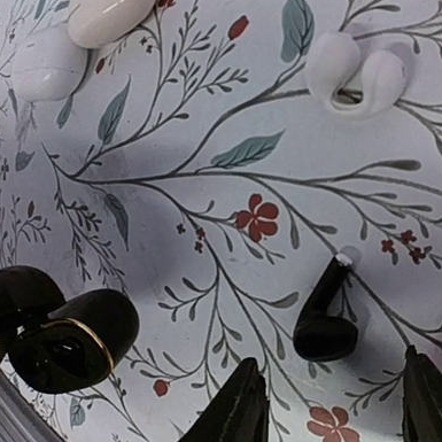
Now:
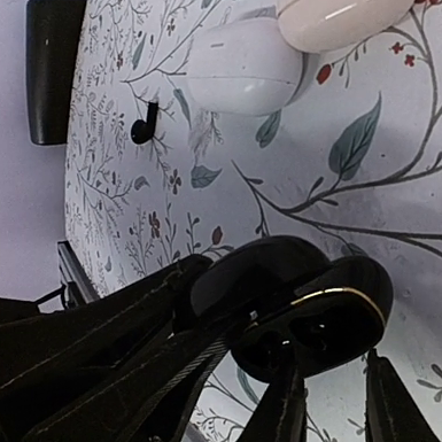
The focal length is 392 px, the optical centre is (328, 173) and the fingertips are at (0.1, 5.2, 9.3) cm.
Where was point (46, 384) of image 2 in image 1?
out of view
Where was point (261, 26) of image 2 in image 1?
[59, 30]
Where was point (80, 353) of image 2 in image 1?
out of view
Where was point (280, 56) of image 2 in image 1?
[68, 51]
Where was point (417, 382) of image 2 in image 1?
[158, 305]
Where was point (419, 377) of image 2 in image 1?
[159, 300]
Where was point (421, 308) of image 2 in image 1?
[153, 237]
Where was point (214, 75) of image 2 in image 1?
[25, 68]
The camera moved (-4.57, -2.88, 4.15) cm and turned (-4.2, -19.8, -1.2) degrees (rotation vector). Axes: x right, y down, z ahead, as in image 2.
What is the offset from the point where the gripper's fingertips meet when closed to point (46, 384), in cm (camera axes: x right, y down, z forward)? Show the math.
Same point in image 1: out of view, so can't triangulate
Depth by eye ≈ 7.9 cm
Right of the camera ≈ -7.9 cm
Down from the camera ≈ 5.9 cm
From the fingertips = (right, down, depth) - fingertips = (-7.9, 5.9, 7.9) - (0.1, 5.2, 9.3) = (-8.0, 0.7, -1.4) cm
Between the fingers? no
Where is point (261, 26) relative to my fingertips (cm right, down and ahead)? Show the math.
Same point in image 1: (59, 30)
Lens distortion: too large to triangulate
Depth by eye ≈ 13.6 cm
Right of the camera ≈ -2.5 cm
Down from the camera ≈ -5.4 cm
From the fingertips = (right, down, depth) - fingertips = (-2.5, -5.4, 13.6) - (0.1, 5.2, 9.3) = (-2.6, -10.6, 4.3) cm
Between the fingers? no
